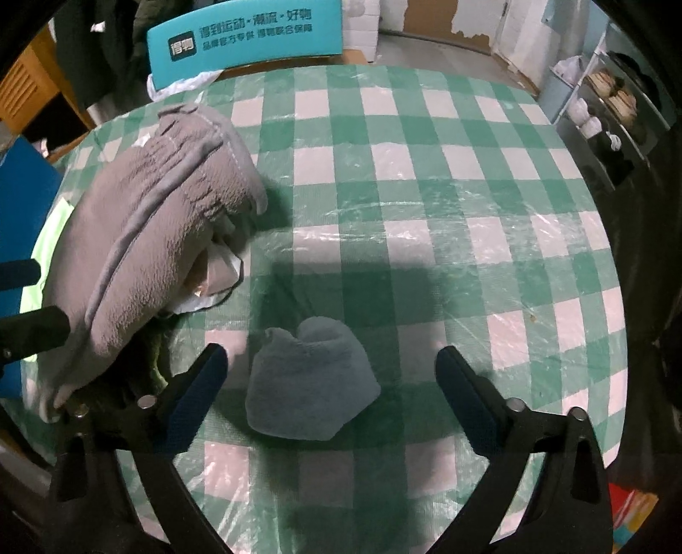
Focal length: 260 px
### Work out how far the green checked table near column 426, row 191 is from the small blue-grey cloth near column 310, row 383. Roughly is fine.
about 149 millimeters

### Work out how far the surface at column 402, row 298 is from the surface at column 468, row 469. Roughly is fine.
about 116 millimeters

### Work out how far the surface at column 245, row 446 is from the surface at column 118, row 280. Roughly is fine.
about 109 millimeters

